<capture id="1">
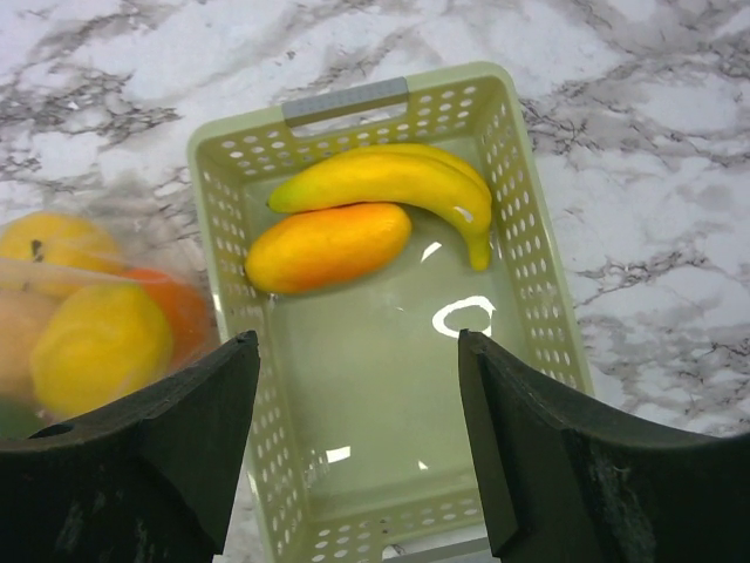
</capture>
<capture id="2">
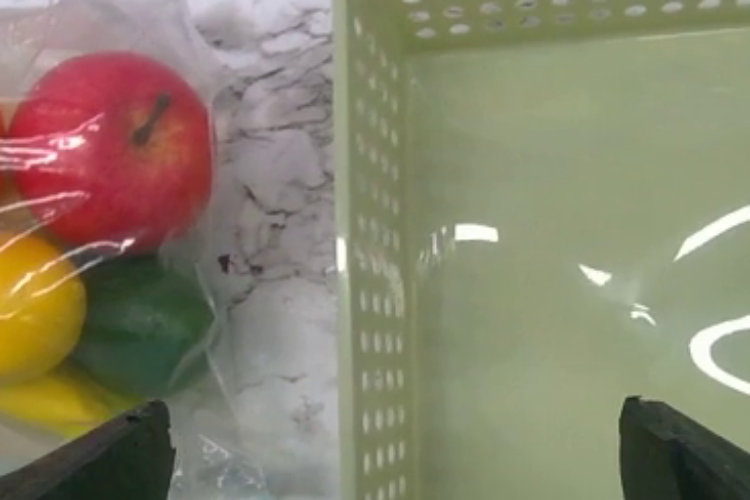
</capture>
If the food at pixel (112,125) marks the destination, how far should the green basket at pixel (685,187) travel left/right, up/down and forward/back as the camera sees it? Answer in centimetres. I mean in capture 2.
22.3 left, 1.2 up, 6.0 back
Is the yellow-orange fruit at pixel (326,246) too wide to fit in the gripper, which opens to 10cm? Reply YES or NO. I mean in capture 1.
NO
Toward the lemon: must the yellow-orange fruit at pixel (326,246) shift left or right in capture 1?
left
